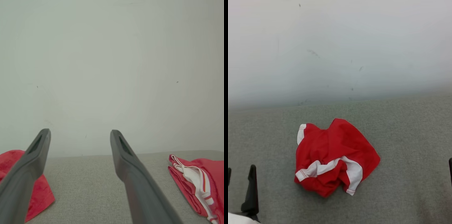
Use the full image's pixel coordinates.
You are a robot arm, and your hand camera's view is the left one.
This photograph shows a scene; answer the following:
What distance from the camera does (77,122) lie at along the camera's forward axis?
0.668m

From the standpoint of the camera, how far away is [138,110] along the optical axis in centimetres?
67.2

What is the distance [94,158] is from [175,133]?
1.292 feet

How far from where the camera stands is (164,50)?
2.037 feet

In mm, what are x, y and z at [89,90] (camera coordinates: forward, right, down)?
(638, -94, -89)

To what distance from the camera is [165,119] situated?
68.7 centimetres

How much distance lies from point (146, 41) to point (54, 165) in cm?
55.0

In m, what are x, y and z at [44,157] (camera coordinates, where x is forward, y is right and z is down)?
(0.085, -0.039, 0.027)

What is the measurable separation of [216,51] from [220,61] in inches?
1.62

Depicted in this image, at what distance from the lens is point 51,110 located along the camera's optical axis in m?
0.646

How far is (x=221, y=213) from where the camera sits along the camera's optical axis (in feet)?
0.883

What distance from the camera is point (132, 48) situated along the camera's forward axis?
2.004 ft

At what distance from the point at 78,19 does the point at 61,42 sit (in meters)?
0.106

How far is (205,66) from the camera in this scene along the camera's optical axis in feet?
2.110

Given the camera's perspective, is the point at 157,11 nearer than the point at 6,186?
No

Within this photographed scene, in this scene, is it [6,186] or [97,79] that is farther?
[97,79]

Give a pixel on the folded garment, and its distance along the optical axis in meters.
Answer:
(223, 184), 0.317 meters

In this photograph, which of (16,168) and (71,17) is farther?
(71,17)
